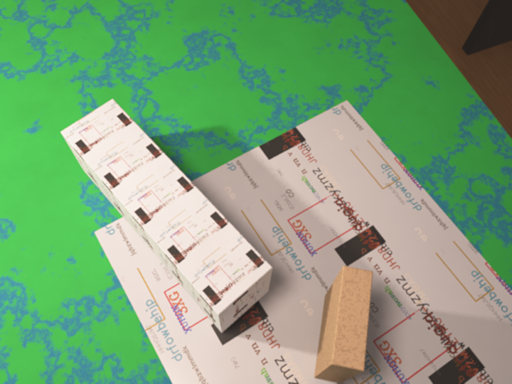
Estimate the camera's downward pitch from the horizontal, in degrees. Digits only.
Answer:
63
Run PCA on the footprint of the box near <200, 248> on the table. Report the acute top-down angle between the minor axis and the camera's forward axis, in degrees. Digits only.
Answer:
48
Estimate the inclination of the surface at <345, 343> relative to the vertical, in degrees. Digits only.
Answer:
90
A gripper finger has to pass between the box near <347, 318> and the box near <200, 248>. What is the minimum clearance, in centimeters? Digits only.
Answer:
6.0
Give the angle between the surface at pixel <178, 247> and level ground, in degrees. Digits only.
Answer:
0
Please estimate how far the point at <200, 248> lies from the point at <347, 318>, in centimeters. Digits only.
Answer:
14.7
